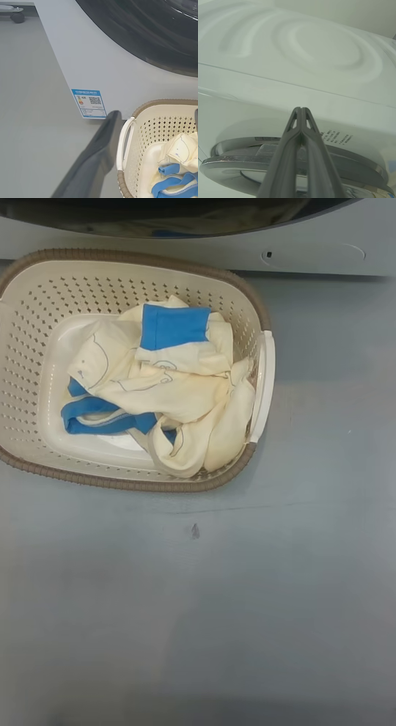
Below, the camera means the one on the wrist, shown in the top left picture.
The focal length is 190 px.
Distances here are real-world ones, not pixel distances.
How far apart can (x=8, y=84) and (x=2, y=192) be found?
337 mm

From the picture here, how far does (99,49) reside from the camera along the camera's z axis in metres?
0.327

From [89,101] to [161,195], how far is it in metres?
0.245

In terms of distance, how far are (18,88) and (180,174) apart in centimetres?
53.5

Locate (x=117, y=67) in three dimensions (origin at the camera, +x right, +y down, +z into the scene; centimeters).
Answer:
(3.4, -5.8, 34.9)

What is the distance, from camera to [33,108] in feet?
1.960

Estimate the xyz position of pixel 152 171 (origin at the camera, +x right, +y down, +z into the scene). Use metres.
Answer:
(0.110, 0.153, 0.395)

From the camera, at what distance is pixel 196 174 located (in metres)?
0.314

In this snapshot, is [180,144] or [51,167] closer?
[180,144]

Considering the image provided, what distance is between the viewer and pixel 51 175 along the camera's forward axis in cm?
45.9

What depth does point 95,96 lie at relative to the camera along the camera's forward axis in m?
0.432

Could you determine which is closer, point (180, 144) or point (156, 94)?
point (180, 144)

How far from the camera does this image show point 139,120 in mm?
363

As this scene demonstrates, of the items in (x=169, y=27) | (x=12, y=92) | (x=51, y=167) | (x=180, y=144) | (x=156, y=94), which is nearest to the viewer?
(x=169, y=27)

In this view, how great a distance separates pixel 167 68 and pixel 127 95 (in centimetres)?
13.6

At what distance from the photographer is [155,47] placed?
10.31 inches

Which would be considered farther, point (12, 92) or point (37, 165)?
point (12, 92)

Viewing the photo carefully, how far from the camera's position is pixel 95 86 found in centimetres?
40.6

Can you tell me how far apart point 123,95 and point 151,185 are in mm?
190

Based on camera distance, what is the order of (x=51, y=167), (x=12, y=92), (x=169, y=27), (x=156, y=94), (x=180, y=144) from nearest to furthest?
(x=169, y=27), (x=180, y=144), (x=156, y=94), (x=51, y=167), (x=12, y=92)

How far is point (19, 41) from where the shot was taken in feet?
2.800

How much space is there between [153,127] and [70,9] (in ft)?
0.906

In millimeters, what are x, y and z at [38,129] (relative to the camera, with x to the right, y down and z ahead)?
(-147, 75, 549)
